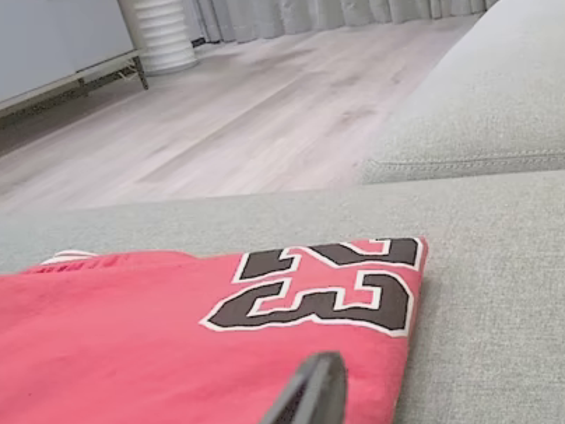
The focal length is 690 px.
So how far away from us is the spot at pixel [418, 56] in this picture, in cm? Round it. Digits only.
285

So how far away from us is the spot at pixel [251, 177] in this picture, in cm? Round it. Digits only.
186

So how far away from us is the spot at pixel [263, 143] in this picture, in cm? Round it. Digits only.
212

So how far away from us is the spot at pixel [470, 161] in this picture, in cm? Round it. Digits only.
62

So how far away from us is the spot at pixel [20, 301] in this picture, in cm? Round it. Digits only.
33

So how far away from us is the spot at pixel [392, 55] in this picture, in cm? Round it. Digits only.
296

